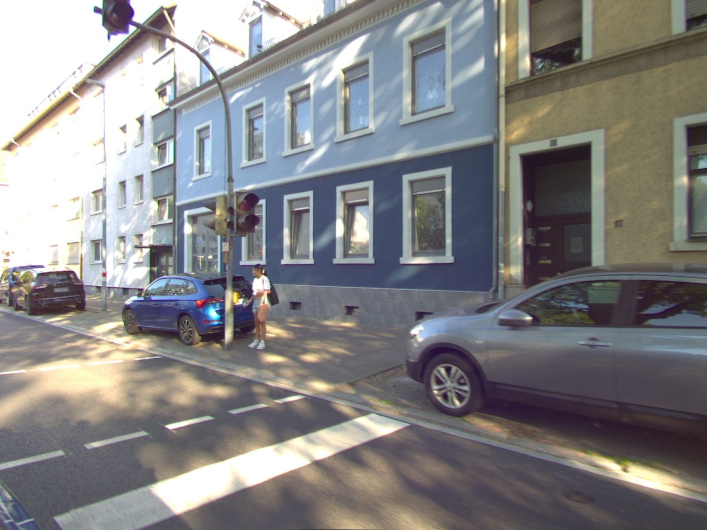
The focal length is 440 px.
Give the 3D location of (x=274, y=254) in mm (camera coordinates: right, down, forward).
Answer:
(-2531, -340, 13982)

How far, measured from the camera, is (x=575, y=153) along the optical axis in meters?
9.05

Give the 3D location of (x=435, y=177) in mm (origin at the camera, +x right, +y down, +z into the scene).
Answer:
(1883, -1950, 10220)

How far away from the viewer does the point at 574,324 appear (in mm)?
4004

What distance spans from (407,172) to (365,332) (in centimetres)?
391

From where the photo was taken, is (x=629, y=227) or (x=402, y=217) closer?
(x=629, y=227)

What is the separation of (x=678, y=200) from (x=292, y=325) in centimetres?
869

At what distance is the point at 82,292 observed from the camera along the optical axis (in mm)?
16301

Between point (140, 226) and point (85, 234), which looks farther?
point (85, 234)

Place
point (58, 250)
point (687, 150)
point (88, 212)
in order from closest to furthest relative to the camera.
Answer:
point (687, 150), point (88, 212), point (58, 250)

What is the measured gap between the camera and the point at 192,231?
694 inches

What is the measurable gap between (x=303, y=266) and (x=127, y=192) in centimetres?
1330

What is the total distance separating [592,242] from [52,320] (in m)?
16.1

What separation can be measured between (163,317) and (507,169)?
26.1 ft

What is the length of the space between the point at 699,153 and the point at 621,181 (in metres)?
1.13

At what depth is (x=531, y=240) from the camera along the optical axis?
29.9 ft

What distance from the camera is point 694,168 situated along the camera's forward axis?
729cm

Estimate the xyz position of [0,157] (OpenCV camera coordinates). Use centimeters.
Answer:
(-4707, -1389, 5711)

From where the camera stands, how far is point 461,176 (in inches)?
385

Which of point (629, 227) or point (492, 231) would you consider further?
point (492, 231)

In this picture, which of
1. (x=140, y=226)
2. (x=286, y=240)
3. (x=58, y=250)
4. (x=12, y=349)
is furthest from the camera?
(x=58, y=250)

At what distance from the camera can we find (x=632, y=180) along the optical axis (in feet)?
25.2

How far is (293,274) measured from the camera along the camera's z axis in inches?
526
